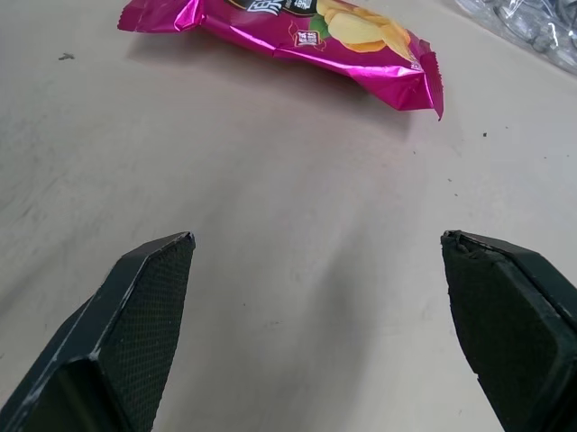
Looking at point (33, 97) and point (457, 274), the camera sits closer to point (457, 274).
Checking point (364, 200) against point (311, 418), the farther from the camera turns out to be point (364, 200).
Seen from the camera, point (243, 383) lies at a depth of 11.7 cm.
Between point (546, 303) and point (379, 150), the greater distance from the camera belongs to point (379, 150).
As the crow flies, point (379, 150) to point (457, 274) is 12.2 cm.
